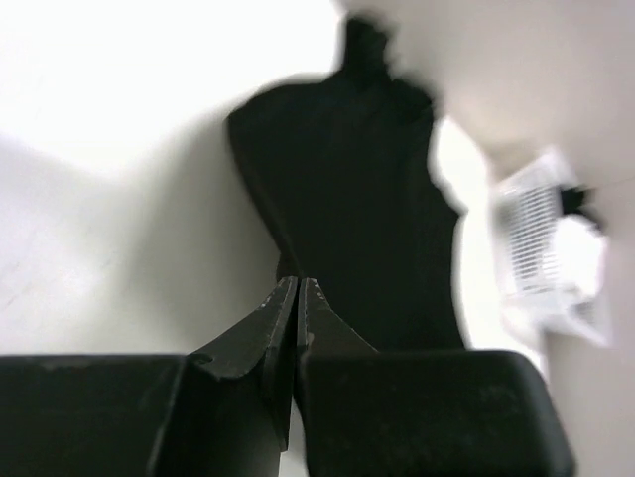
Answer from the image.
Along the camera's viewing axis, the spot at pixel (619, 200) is 82.7 centimeters out.
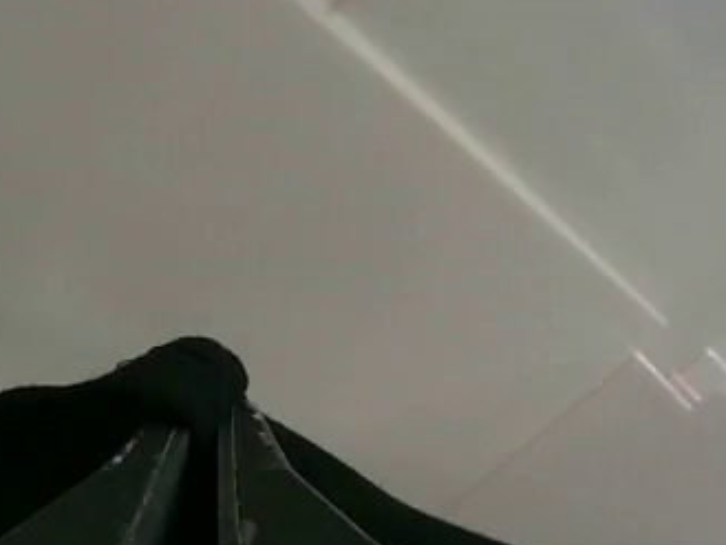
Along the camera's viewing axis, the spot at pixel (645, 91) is 61.9 centimeters out.
